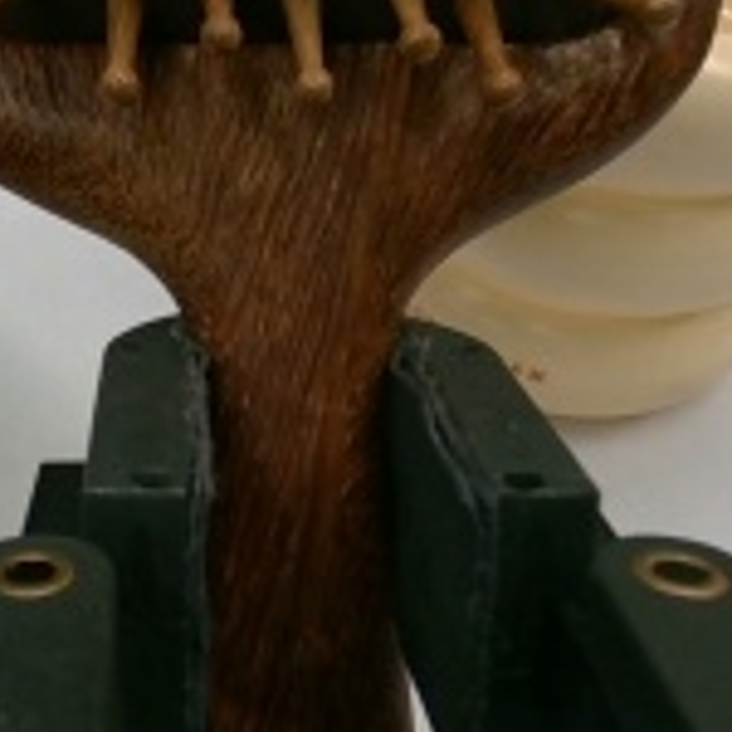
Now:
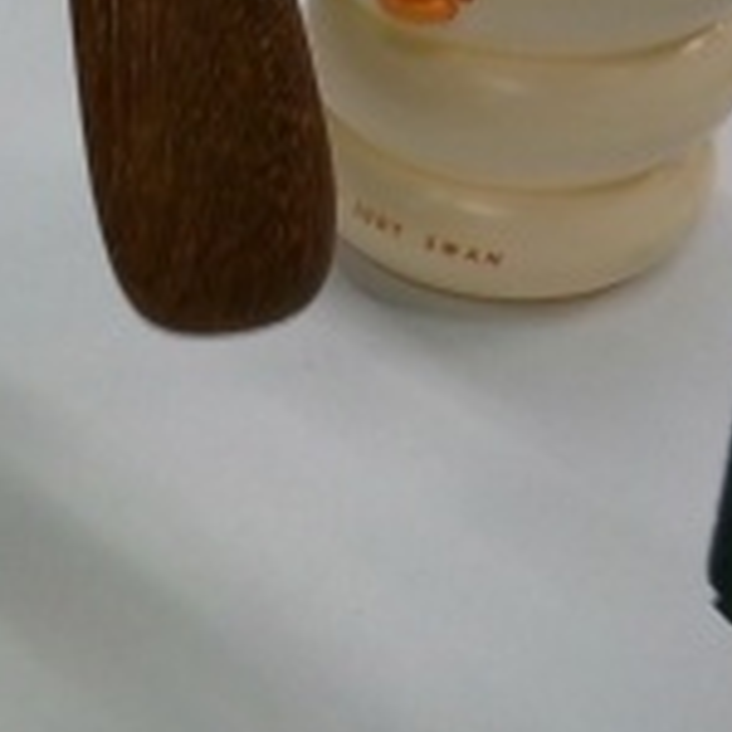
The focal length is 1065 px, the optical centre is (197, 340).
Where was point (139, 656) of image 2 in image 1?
out of view
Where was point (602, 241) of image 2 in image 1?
[645, 371]
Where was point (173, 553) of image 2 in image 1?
hidden
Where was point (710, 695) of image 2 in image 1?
out of view
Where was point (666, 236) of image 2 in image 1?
[707, 372]
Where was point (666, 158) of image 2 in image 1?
[719, 300]
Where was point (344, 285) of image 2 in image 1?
hidden
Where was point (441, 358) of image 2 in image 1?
hidden
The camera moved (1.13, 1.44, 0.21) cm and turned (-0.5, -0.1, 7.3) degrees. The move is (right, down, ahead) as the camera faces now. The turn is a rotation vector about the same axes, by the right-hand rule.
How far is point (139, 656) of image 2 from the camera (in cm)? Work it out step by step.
In image 1: out of view, so can't triangulate
Depth by eye ~ 19.2 cm
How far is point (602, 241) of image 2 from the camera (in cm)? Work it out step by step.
In image 1: (645, 371)
Lens distortion: small
Corrected for the turn = (645, 371) rotated by (0.5, 0.1, -7.3) degrees = (647, 304)
Parallax in y = 304 - 241 = 63 px
Pixels from centre = 304 - 340 = -36 px
Depth = (focal length * move down - pixels from centre * move ahead) / parallax = (1065 * 1.44 - (-36) * 0.21) / 63 = (1533.6 - (-7.56)) / 63 = 1541.16 / 63 = 24.5 cm
